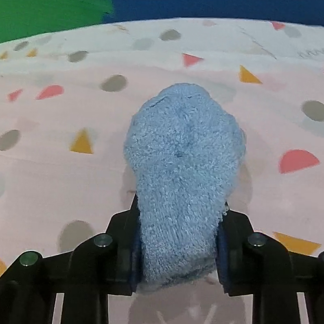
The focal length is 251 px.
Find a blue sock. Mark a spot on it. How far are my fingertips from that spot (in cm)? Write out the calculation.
Where the fingertips would meet: pixel (181, 197), depth ≈ 12.9 cm
Blue sock: pixel (181, 177), depth ≈ 9.5 cm
Ahead = object depth - fingertip depth = 9.5 - 12.9 = -3.4 cm
Right of the fingertips ≈ 0.0 cm
Down from the fingertips ≈ -1.8 cm
Total distance = √(ahead² + right² + down²) = √((-3.4)² + 0.0² + (-1.8)²) = 3.8 cm
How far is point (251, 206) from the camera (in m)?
0.17
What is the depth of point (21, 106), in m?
0.27
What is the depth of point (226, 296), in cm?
13.0
